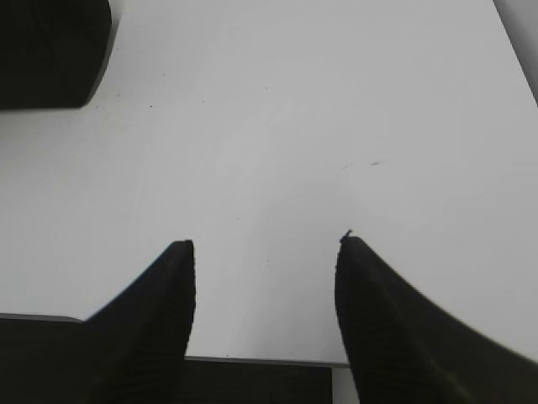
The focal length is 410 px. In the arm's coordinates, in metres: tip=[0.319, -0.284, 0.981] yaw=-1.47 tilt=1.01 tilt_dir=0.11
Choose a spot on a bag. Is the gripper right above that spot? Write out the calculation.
Bag: at (46, 50)
Where the gripper would land: (268, 380)
Gap right in the picture: about -0.196 m
Gap up in the picture: about 0.267 m
Picture right, in the arm's axes = (cos(yaw), sin(yaw)) = (cos(-1.47), sin(-1.47)) = (0.101, -0.995)
Picture up, in the arm's axes = (-sin(yaw), cos(yaw)) = (0.995, 0.101)
Move = gap right * picture right + gap up * picture up = -0.196 * (0.101, -0.995) + 0.267 * (0.995, 0.101) = (0.246, 0.222) m
New position = tip + move = (0.319, -0.284) + (0.246, 0.222) = (0.565, -0.062) m
Length of the move = sqrt(0.246^2 + 0.222^2) = 0.331 m
Lined up (within 0.02 m)? 0.331 >= 0.02, so no
